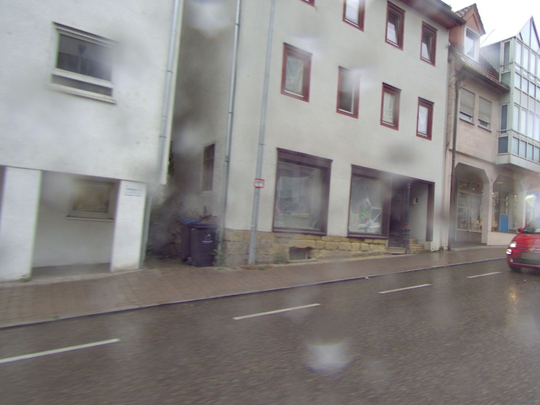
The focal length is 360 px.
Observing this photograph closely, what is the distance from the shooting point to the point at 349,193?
11123 millimetres

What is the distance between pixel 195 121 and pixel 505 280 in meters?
9.83

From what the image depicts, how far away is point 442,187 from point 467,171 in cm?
366

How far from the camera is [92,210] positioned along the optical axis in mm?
9377

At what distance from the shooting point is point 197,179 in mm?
10923

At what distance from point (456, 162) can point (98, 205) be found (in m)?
13.3

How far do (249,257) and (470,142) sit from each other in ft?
36.2

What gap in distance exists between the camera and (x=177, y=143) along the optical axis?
12921 mm

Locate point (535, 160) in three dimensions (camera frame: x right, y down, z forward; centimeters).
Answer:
(1261, -192, 1619)

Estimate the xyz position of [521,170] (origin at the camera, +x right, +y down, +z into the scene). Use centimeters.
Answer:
(1228, -151, 1664)

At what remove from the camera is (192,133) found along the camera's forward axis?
460 inches

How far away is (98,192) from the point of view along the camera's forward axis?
9.53 m

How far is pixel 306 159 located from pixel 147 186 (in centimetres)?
430

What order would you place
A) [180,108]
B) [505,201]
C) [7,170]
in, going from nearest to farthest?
1. [7,170]
2. [180,108]
3. [505,201]

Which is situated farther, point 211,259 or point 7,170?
point 211,259

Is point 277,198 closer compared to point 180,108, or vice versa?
point 277,198

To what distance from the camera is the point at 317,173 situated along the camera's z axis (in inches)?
426

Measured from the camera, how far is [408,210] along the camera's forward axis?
13.8 meters

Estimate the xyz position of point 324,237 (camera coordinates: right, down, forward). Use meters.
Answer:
(1.62, 1.00, 10.56)

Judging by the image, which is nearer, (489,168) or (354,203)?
(354,203)

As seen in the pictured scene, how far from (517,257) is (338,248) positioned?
484cm

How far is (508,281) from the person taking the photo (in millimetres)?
8989

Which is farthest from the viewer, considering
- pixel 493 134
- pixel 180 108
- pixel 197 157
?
pixel 493 134
